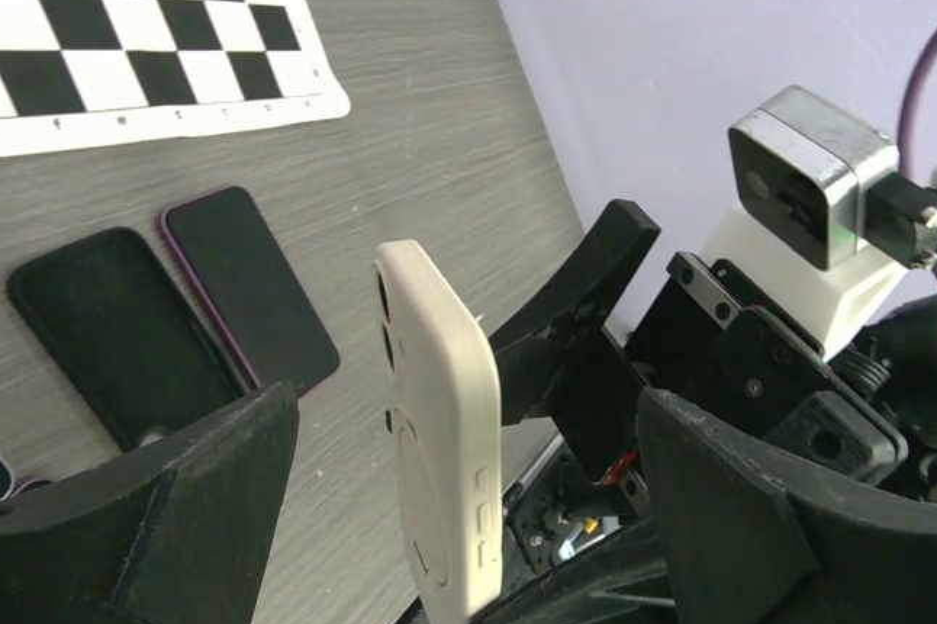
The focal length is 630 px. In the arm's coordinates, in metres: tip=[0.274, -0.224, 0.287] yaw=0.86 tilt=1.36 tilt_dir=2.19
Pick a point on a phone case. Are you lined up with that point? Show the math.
Phone case: at (438, 354)
Going straight down, the gripper lands at: (462, 396)
Offset right in the image ≈ -0.011 m
Offset up in the image ≈ 0.008 m
Image right, in the arm's axes = (cos(yaw), sin(yaw)) = (cos(0.86), sin(0.86)) = (0.652, 0.758)
Image up, in the arm's axes = (-sin(yaw), cos(yaw)) = (-0.758, 0.652)
Move = offset right × image right + offset up × image up = -0.011 × (0.652, 0.758) + 0.008 × (-0.758, 0.652) = (-0.013, -0.003) m
Target = tip + move = (0.274, -0.224) + (-0.013, -0.003) = (0.261, -0.227) m
Length of the move = √((-0.013)² + (-0.003)²) = 0.013 m
Lined up (within 0.02 m)? 0.013 < 0.02, so yes
